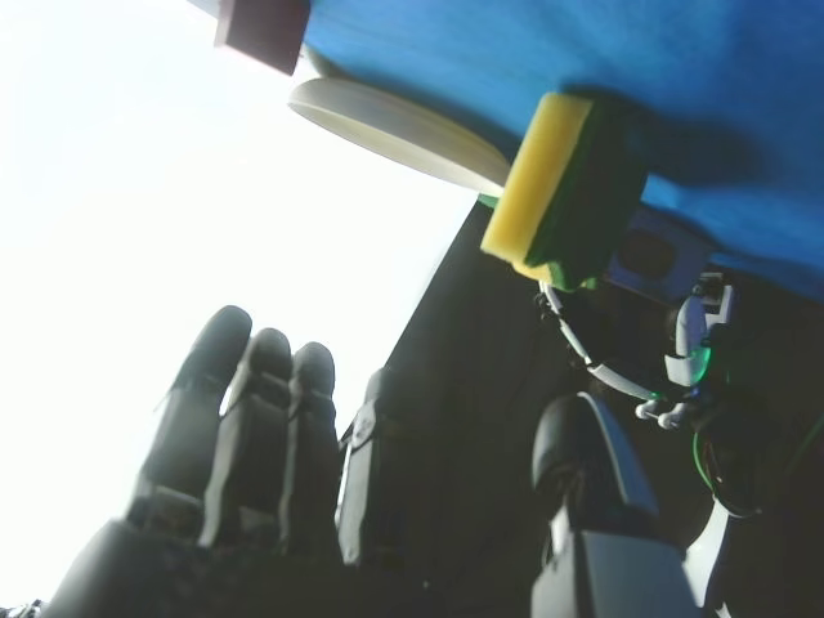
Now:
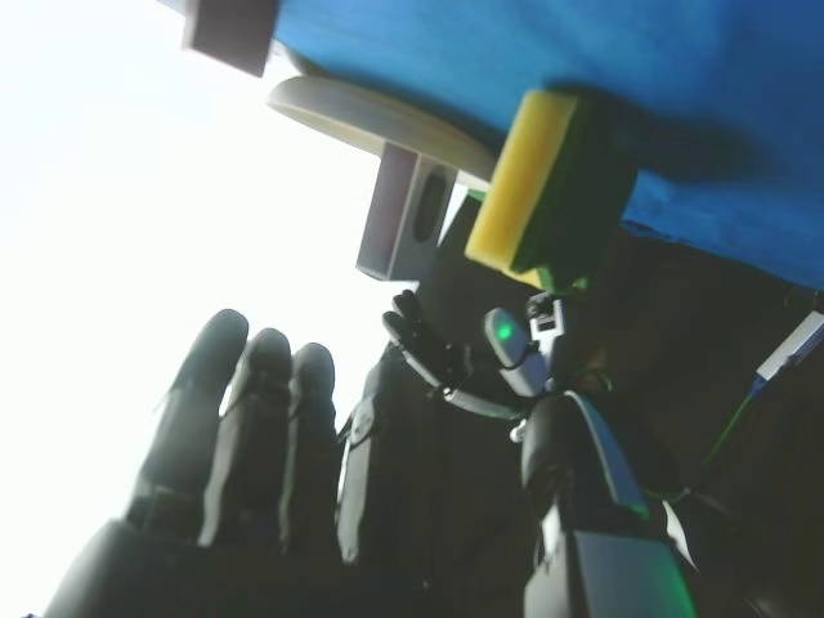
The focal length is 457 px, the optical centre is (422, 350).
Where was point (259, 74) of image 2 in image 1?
[290, 71]
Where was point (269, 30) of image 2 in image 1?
[301, 29]
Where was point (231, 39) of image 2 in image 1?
[263, 37]
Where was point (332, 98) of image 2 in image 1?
[353, 99]
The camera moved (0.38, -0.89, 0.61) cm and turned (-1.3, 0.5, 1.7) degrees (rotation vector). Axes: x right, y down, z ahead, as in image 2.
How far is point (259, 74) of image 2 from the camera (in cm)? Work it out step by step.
Same point in image 1: (290, 71)
Lens distortion: too large to triangulate
Depth by eye ~ 16.7 cm
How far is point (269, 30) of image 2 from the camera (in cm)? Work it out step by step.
Same point in image 1: (301, 29)
Lens distortion: too large to triangulate
Depth by eye ~ 16.3 cm
